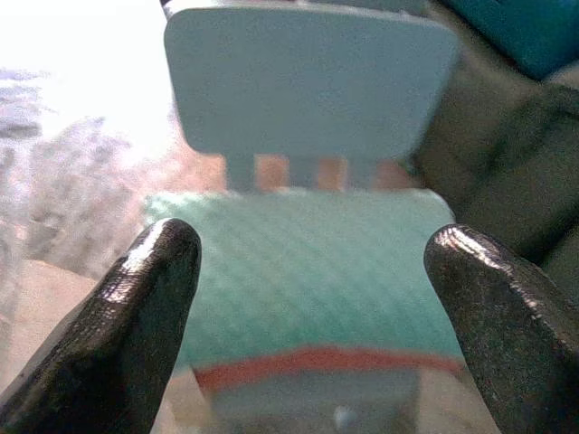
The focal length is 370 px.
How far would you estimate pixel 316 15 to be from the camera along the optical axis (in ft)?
1.463

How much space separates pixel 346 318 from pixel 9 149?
126.3 cm

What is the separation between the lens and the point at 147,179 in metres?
1.135

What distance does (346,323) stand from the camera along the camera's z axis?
1.297 feet

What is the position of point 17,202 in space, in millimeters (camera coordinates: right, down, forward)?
(-775, -33, 1020)

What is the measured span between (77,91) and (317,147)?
4.149ft

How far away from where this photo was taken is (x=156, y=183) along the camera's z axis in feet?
3.703

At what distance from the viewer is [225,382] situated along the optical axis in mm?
434

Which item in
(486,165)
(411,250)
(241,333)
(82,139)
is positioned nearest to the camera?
(241,333)

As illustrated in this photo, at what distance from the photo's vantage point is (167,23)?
425 millimetres

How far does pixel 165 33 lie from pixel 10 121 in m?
1.155

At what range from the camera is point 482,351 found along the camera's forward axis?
7.9cm

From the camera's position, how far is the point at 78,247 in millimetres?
947

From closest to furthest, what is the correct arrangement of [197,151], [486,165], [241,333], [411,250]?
[241,333], [411,250], [197,151], [486,165]

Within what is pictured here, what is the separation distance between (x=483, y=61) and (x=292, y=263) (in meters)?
0.837

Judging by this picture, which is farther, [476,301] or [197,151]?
[197,151]

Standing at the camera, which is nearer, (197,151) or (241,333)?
(241,333)

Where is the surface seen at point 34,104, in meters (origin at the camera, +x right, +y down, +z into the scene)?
(-0.935, -0.396, 1.314)

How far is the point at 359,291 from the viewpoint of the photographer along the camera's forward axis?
0.403m

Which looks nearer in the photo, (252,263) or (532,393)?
(532,393)

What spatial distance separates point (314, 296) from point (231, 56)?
310 mm

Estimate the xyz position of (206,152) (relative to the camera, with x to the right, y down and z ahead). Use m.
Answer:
(-0.125, -0.089, 0.529)
